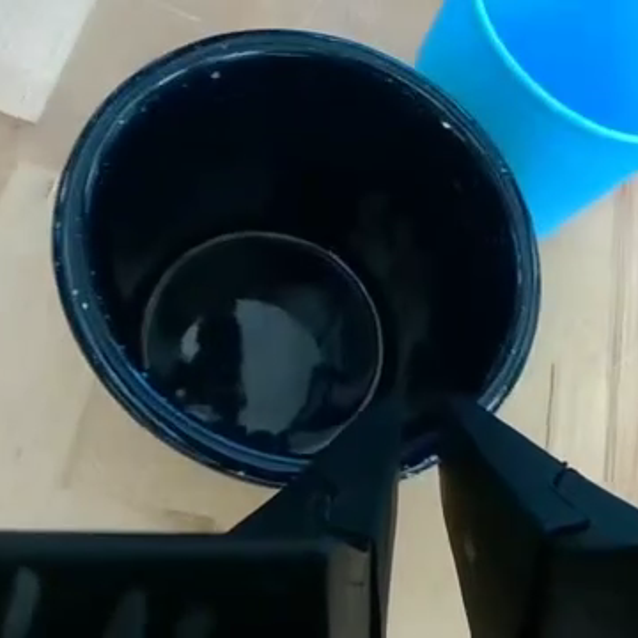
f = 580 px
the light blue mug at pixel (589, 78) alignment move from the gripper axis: right 67 millimeters and up 68 millimeters
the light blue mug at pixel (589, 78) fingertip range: 150 millimeters
